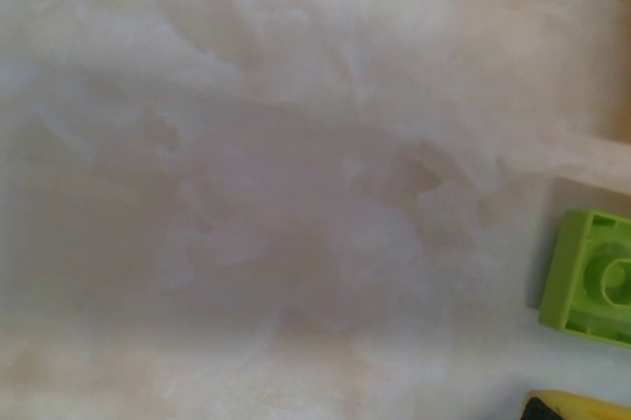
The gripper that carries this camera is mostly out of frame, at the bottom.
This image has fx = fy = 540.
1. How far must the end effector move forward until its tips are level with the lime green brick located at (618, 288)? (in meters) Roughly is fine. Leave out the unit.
0.05
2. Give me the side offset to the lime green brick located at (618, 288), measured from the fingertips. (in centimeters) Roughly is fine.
9 right
